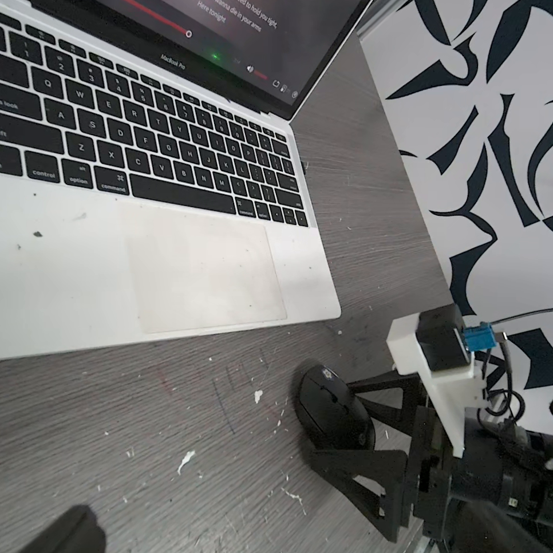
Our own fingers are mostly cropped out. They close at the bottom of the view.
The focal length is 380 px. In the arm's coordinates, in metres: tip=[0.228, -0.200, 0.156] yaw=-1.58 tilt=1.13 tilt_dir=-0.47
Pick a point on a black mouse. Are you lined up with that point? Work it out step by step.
Black mouse: at (332, 417)
Spot straight below the gripper: (71, 524)
Gap right in the picture: about 0.184 m
Gap up in the picture: about 0.074 m
Picture right, in the arm's axes = (cos(yaw), sin(yaw)) = (cos(-1.58), sin(-1.58)) = (-0.009, -1.000)
Picture up, in the arm's axes = (-sin(yaw), cos(yaw)) = (1.000, -0.009)
Move = gap right * picture right + gap up * picture up = 0.184 * (-0.009, -1.000) + 0.074 * (1.000, -0.009) = (0.072, -0.185) m
Target = tip + move = (0.228, -0.200) + (0.072, -0.185) = (0.300, -0.385) m
Distance to move = sqrt(0.072^2 + (-0.185)^2) = 0.199 m
Lined up (within 0.02 m)? 0.199 >= 0.02, so no
